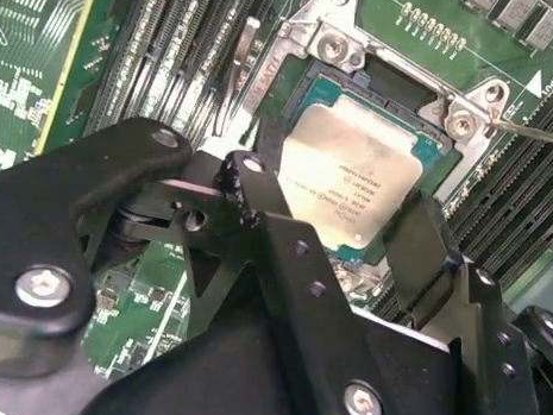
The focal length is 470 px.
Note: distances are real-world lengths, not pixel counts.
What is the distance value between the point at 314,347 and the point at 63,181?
0.162ft

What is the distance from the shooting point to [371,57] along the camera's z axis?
138 mm

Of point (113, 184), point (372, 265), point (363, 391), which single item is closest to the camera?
point (363, 391)

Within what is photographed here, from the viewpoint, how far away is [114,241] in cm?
9.9

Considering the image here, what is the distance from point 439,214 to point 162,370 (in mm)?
104

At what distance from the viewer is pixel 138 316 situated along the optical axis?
0.197 m

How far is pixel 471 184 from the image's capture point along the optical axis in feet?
0.518

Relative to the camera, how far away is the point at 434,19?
0.133 meters

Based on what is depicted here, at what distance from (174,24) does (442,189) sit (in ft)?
0.330

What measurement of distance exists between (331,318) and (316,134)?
82 millimetres

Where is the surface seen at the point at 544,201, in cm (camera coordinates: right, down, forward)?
(9.5, -0.2, 15.9)

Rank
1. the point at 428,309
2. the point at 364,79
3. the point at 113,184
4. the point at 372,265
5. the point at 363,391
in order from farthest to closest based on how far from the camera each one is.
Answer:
1. the point at 372,265
2. the point at 364,79
3. the point at 428,309
4. the point at 113,184
5. the point at 363,391

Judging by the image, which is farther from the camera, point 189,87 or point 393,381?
point 189,87

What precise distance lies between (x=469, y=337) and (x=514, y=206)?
0.290 ft

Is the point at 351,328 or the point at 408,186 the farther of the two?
the point at 408,186

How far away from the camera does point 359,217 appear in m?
0.158

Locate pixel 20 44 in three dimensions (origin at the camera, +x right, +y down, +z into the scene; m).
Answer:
(-0.075, -0.048, 0.144)

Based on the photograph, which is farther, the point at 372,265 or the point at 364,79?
the point at 372,265

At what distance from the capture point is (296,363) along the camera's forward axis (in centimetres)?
6.6

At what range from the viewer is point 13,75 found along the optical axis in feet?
0.487

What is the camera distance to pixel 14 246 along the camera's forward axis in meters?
0.065

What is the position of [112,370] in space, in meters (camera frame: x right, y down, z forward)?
(-0.072, 0.072, 0.213)

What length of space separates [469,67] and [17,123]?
14.4 cm
